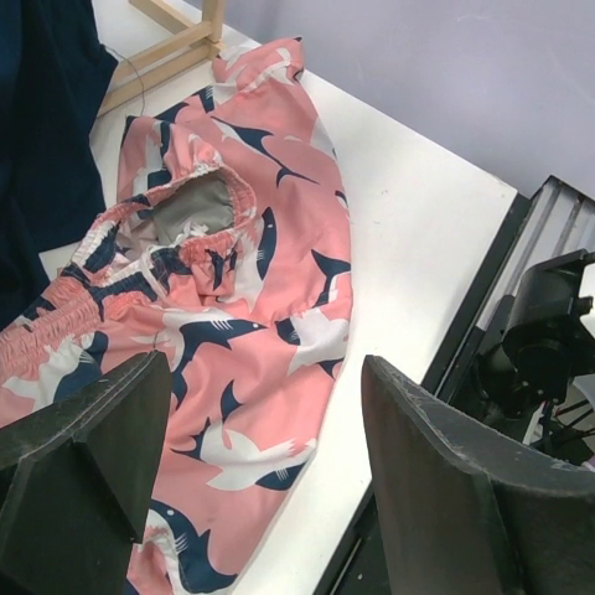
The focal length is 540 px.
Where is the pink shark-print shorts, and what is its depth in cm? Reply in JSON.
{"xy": [243, 285], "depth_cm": 47.6}
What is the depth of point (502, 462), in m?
0.07
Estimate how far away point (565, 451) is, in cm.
47.8
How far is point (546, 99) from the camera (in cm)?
60.2
